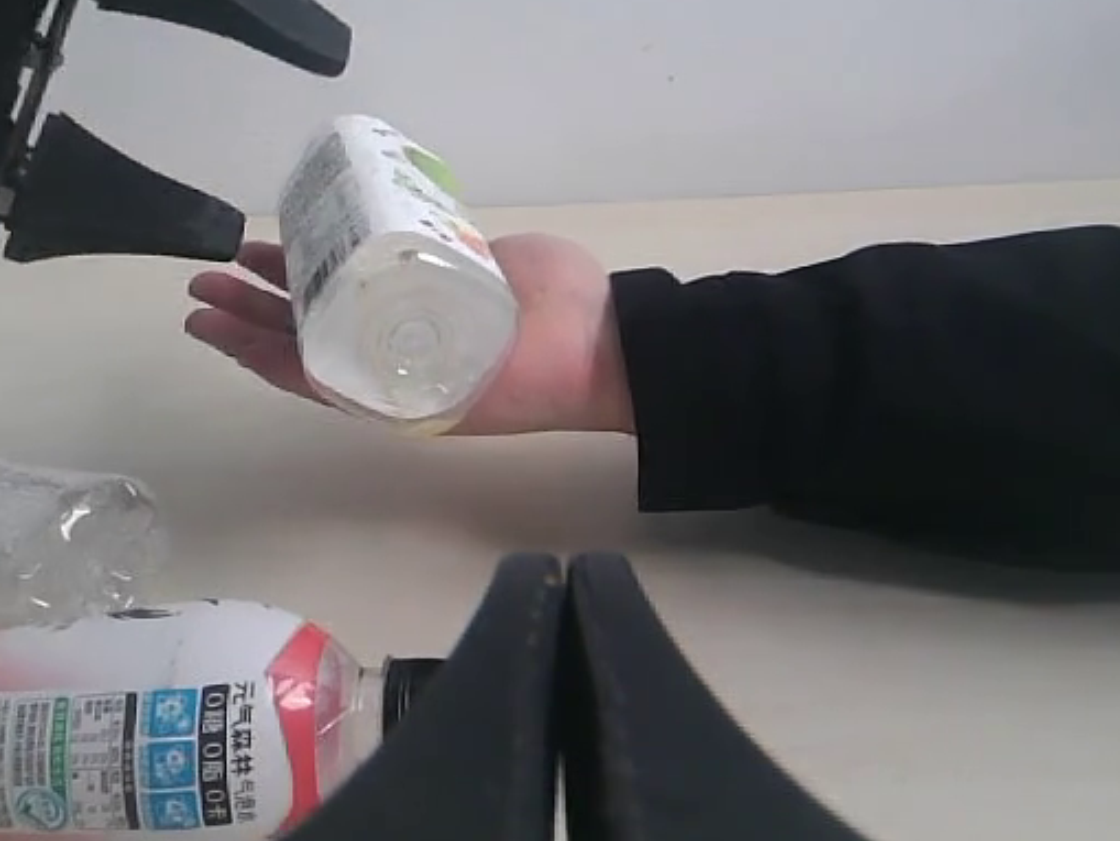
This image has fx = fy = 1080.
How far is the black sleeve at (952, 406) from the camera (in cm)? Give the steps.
True span ≈ 10.3 cm
Opposite edges: (938, 247), (966, 550)
Apparent span = √((966 − 938)² + (550 − 247)²) = 304 px
Depth = focal length × true span ÷ apparent span = 1080 × 10.3 ÷ 304 = 36.6 cm
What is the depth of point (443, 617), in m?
0.39
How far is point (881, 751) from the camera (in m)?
0.34
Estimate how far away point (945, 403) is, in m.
0.34
